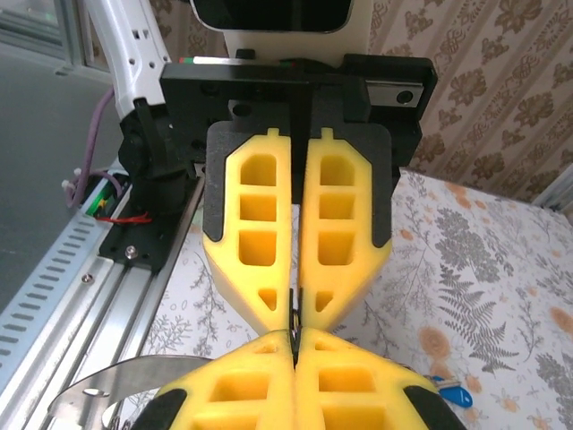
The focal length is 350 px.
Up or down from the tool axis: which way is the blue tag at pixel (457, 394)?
down
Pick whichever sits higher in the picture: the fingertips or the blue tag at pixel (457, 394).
the fingertips
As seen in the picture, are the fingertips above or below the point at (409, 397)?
above
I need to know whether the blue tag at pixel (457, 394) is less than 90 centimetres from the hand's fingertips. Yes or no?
yes
